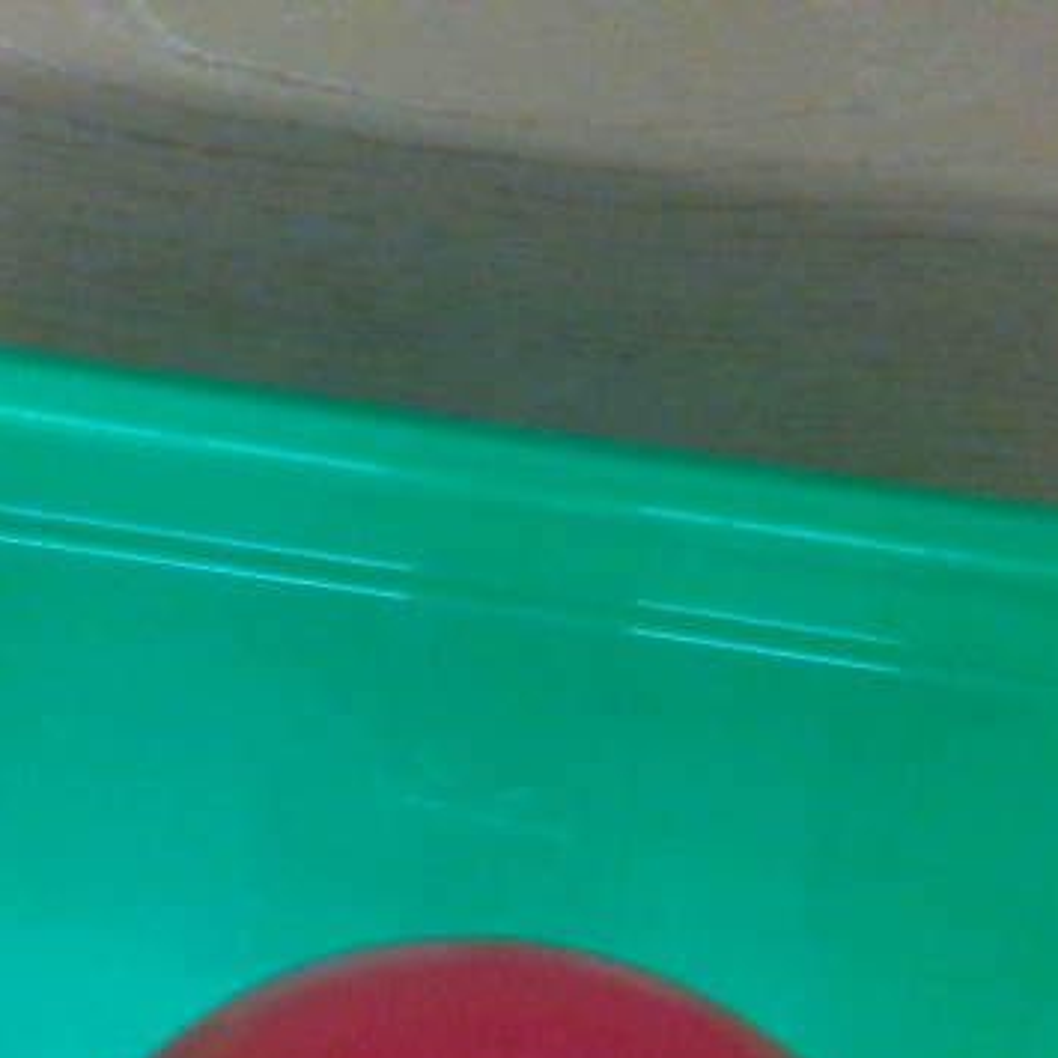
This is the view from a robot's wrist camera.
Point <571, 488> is 0.126 meters above the tabletop.
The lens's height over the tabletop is 0.427 meters.
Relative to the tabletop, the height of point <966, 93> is 0.000 meters.
